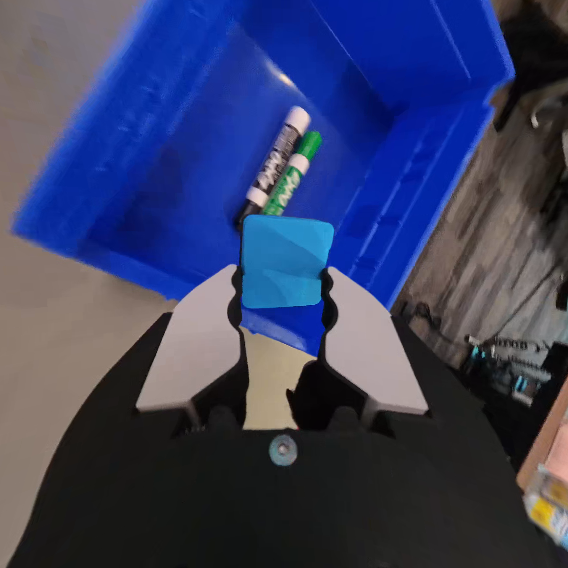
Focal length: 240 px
What depth does the camera see the blue bin seen at [147, 159] at? Report lengths in mm. Reply in plain English.
That's 174 mm.
From this vantage point, how far off is the light-blue eraser seen at [285, 261]? Report lengths in mm. Reply in plain English.
It's about 132 mm away.
Which one is more distant from the lens: the point at [453, 461] or the point at [425, 136]? Reply in plain English.
The point at [425, 136].
Give me the depth of the point at [496, 366]. Report lengths in mm. Reply in plain English.
Somewhere near 2124 mm.
